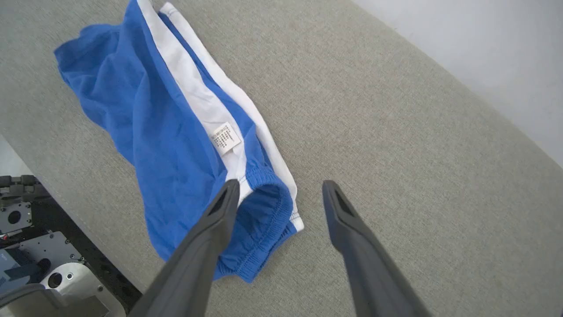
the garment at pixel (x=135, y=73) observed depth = 22.3 cm
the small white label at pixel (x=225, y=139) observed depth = 22.3 cm
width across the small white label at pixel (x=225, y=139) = 2.5 cm
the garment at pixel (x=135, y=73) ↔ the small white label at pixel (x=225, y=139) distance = 11.8 cm
